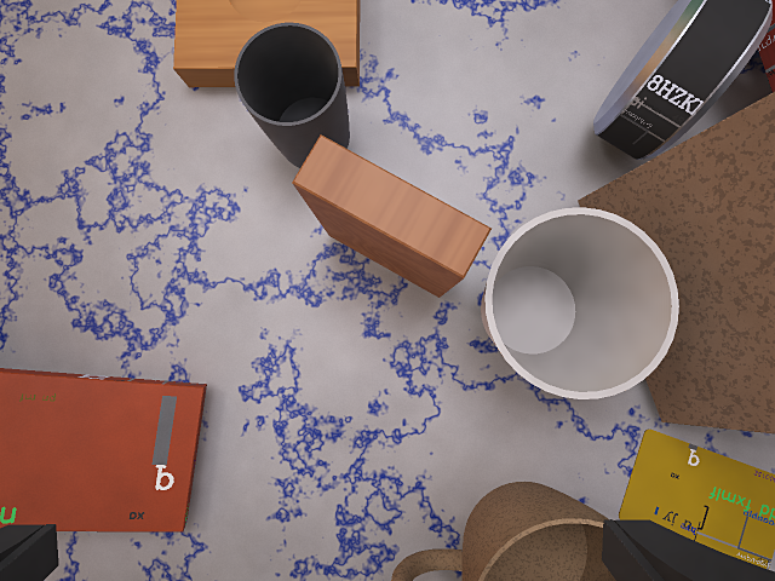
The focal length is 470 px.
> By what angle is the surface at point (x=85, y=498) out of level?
16°
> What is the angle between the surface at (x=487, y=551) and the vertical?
2°
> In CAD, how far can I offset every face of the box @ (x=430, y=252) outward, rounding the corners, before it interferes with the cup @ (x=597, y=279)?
0.9 cm
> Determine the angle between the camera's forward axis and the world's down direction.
5°
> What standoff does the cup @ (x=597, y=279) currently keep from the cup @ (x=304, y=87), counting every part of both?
10.1 cm
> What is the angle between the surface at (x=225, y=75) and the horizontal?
90°
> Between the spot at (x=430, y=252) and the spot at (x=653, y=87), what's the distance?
13.6 cm
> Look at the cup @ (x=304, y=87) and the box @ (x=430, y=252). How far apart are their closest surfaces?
2.3 cm
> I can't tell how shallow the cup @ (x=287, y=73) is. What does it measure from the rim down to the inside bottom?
6.3 cm
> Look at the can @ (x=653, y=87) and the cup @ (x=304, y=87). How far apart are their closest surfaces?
13.3 cm
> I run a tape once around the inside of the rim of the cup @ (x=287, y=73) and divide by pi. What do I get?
4.7 cm
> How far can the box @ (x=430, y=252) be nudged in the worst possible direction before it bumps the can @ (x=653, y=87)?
9.8 cm
